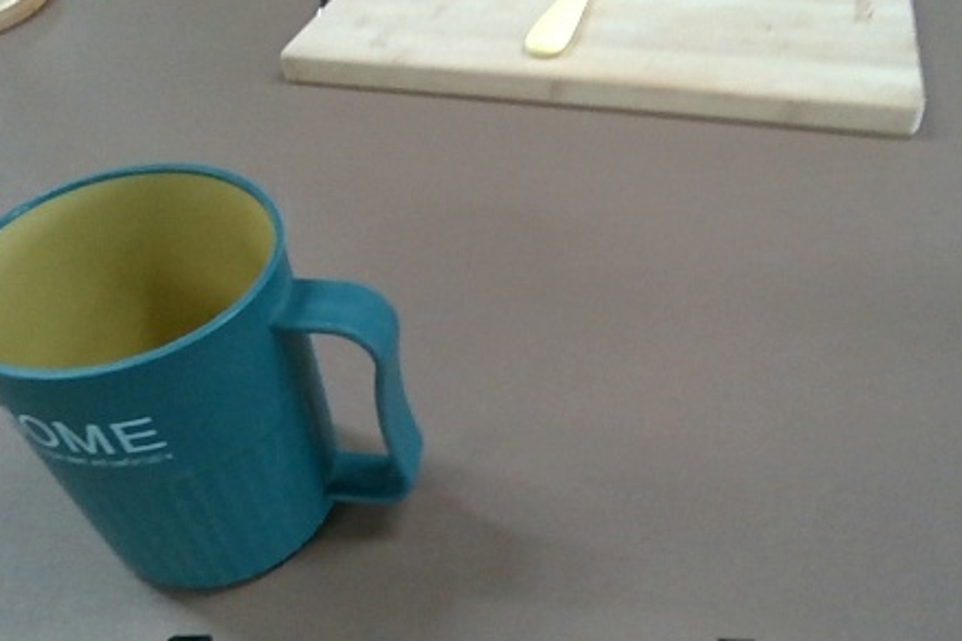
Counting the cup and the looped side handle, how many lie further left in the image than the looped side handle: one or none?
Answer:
one
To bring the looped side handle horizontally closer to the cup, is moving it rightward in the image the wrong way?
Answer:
yes
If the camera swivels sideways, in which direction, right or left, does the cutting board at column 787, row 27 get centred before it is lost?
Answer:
right
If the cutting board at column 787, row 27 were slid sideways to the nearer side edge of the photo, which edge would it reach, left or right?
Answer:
right
